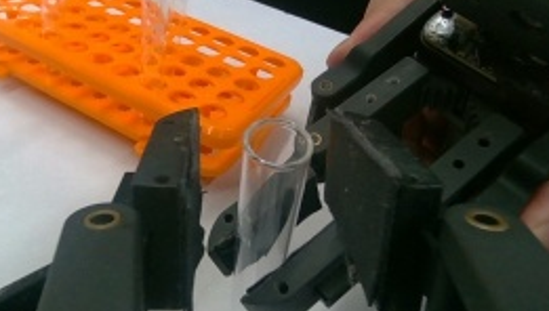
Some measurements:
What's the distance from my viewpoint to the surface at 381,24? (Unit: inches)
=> 6.4 in
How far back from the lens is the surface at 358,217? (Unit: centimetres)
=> 8.7 cm
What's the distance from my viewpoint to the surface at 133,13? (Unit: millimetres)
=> 358 mm
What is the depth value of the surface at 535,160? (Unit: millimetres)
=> 129 mm
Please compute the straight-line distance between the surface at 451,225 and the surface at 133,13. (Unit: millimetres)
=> 343 mm
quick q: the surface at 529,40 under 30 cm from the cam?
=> Yes
